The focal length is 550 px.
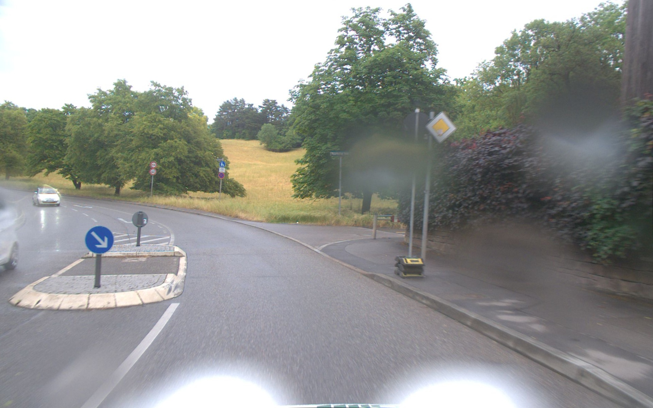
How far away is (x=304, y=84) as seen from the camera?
125 feet

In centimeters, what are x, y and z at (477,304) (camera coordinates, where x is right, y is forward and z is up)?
(204, 739, -129)

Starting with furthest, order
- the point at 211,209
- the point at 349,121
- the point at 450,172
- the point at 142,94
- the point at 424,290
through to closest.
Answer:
1. the point at 142,94
2. the point at 211,209
3. the point at 349,121
4. the point at 450,172
5. the point at 424,290

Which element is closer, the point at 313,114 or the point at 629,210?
the point at 629,210

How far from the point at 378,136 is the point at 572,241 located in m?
24.0

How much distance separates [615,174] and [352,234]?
47.7 ft

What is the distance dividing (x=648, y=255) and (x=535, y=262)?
274cm

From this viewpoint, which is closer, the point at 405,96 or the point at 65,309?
the point at 65,309

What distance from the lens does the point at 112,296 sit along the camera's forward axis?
790 cm

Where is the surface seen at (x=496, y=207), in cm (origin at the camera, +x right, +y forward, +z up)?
(359, 1159, -7)

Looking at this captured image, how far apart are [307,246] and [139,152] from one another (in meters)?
44.2

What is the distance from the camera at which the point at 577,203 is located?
29.3 ft

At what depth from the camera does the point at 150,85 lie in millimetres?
58442

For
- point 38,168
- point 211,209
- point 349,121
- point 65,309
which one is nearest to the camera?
point 65,309

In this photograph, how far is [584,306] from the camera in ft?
24.1

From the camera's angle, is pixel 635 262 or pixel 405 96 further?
pixel 405 96

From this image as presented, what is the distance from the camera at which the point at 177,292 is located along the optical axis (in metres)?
8.74

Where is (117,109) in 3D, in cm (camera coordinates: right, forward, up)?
(-2364, 6230, 1019)

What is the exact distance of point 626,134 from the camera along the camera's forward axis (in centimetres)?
802

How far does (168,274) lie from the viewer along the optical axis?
9948 mm

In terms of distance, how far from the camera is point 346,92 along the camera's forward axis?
106 feet

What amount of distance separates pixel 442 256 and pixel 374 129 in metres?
18.3

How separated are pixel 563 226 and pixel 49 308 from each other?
8.01 metres
